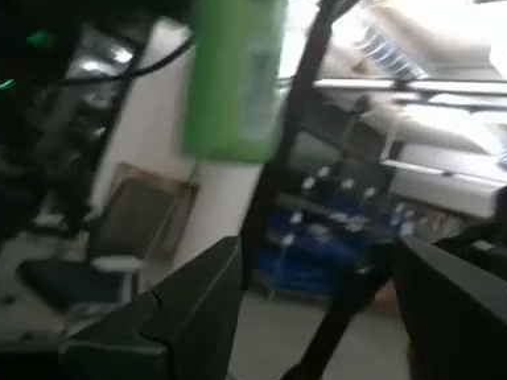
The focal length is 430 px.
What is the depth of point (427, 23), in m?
2.99
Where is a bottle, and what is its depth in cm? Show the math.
Pixel: (240, 38)
Edges: (193, 39), (281, 49)
Span in the image = sqrt((281 - 193)^2 + (49 - 39)^2) = 89 px
True span: about 2.7 cm
Distance = focal length * true span / span in the image = 430 * 2.7 / 89 = 13.0 cm
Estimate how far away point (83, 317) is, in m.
2.17
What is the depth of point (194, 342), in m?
0.07
